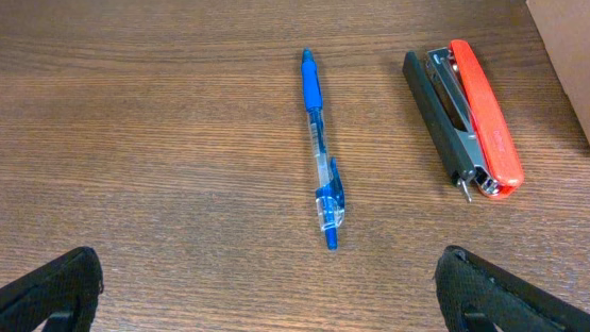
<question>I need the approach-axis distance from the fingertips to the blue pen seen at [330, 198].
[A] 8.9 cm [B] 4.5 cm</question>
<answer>A</answer>
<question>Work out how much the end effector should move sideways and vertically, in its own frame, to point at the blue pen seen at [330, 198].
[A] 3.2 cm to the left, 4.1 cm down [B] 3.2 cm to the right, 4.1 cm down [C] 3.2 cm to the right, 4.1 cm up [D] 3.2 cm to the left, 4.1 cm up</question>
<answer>B</answer>
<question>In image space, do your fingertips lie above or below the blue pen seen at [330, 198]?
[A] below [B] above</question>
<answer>A</answer>
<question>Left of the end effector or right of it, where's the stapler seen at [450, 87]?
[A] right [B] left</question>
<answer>A</answer>
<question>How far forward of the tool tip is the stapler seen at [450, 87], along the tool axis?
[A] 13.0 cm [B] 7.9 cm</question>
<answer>A</answer>
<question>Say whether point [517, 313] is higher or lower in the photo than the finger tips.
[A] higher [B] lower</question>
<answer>B</answer>
